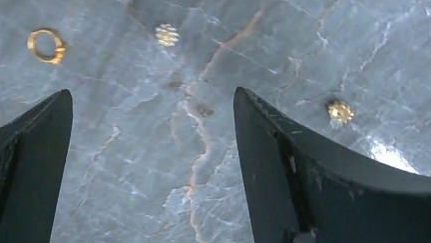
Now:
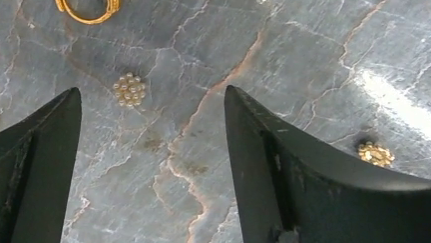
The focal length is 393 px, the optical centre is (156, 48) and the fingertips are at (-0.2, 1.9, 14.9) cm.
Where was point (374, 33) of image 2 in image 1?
[342, 14]
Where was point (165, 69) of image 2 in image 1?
[193, 24]
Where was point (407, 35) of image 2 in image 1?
[365, 18]
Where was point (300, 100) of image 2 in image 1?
[287, 61]
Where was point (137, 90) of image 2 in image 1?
[171, 38]
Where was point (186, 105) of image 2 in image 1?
[204, 55]
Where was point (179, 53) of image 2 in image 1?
[205, 13]
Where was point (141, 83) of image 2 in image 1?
[175, 33]
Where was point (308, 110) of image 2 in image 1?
[292, 70]
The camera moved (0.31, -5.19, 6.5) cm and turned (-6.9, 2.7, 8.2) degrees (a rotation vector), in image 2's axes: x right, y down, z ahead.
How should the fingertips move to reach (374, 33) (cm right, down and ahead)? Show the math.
Same point in image 1: (342, 14)
Lens distortion: small
Without the rotation = (342, 14) rotated by (6.9, -2.7, -8.2) degrees = (314, -58)
Disparity in y = -58 - 33 = -91 px
Pixels from centre = -58 - 48 = -106 px
Depth = (focal length × move down - pixels from centre × move ahead) / disparity = (393 × (-5.19) - (-106) × 6.5) / (-91) = (-2039.67 - (-689)) / (-91) = -1350.67 / (-91) = 14.8 cm
Right of the camera = (x - centre x) × depth / focal length = (374 - 156) × 14.8 / 393 = 8.2 cm
Down from the camera = (y - centre y) × depth / focal length = (33 - 48) × 14.8 / 393 = -0.6 cm
From the fingertips = (right, down, depth) - fingertips = (8.2, -0.6, 14.8) - (-0.2, 1.9, 14.9) = (8.4, -2.5, -0.1) cm
Between the fingers? no
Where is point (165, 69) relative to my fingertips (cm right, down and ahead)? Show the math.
Same point in image 1: (193, 24)
Lens distortion: small
Without the rotation = (193, 24) rotated by (6.9, -2.7, -8.2) degrees = (168, -28)
Disparity in y = -28 - 69 = -97 px
Pixels from centre = -28 - 48 = -76 px
Depth = (focal length × move down - pixels from centre × move ahead) / disparity = (393 × (-5.19) - (-76) × 6.5) / (-97) = (-2039.67 - (-494)) / (-97) = -1545.67 / (-97) = 15.9 cm
Right of the camera = (x - centre x) × depth / focal length = (165 - 156) × 15.9 / 393 = 0.4 cm
Down from the camera = (y - centre y) × depth / focal length = (69 - 48) × 15.9 / 393 = 0.8 cm
From the fingertips = (right, down, depth) - fingertips = (0.4, 0.8, 15.9) - (-0.2, 1.9, 14.9) = (0.6, -1.1, 1.0) cm
Between the fingers? maybe
